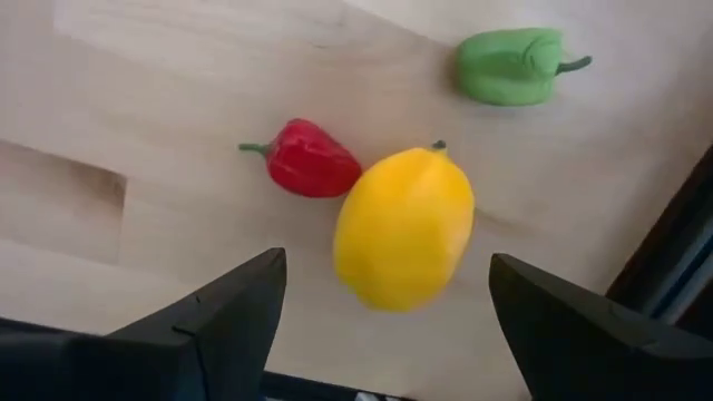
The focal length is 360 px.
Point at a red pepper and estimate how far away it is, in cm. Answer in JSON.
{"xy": [303, 159], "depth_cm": 13.2}
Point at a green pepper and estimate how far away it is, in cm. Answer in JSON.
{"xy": [511, 67], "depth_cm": 12.3}
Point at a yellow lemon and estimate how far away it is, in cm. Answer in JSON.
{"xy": [403, 227], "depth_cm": 11.9}
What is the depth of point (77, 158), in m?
0.146
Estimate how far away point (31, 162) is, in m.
0.145
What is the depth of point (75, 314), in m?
0.174
